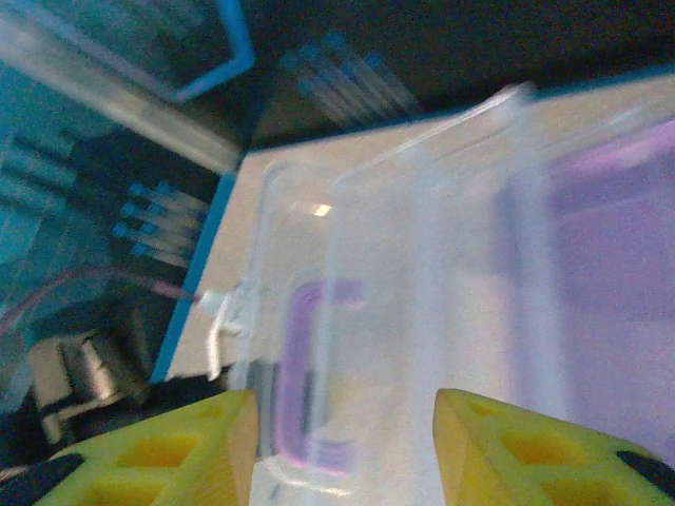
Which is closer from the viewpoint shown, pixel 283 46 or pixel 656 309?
pixel 656 309

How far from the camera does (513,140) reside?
37.1 centimetres

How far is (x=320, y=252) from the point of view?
0.504 m

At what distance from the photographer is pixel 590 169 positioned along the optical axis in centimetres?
31.6

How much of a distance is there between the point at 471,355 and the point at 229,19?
40.5 cm

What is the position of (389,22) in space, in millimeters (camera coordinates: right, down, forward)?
(45, -209, 366)

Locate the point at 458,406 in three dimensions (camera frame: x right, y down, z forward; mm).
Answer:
(23, 29, 79)

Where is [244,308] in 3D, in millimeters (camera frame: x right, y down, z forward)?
(-78, 42, 342)

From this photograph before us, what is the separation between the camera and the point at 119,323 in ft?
0.918

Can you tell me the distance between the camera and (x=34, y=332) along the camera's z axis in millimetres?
265

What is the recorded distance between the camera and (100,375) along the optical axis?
266mm

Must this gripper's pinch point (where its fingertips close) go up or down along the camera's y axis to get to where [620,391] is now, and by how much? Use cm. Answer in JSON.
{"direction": "down", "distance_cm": 5.0}

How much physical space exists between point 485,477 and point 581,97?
37.1cm

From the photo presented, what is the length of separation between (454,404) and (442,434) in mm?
11

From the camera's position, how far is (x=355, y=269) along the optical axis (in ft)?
1.490

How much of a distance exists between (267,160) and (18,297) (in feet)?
1.366

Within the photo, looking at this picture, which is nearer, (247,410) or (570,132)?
(247,410)

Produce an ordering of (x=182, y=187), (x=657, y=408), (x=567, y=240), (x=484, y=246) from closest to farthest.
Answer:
(x=657, y=408), (x=567, y=240), (x=484, y=246), (x=182, y=187)

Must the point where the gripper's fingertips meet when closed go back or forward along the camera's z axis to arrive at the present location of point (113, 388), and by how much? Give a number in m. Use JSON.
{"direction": "forward", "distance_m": 0.178}

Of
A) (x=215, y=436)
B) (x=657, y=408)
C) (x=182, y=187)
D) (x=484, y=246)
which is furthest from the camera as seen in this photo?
(x=182, y=187)

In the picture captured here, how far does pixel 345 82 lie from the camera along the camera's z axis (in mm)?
470

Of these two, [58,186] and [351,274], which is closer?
[351,274]

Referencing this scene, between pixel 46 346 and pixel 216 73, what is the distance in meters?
0.405

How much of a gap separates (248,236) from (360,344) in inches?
11.72

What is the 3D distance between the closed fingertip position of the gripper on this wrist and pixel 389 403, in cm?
29.7

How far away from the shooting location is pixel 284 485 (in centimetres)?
42.2

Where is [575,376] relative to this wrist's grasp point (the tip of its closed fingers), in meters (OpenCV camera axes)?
(0.159, 0.047, 0.185)
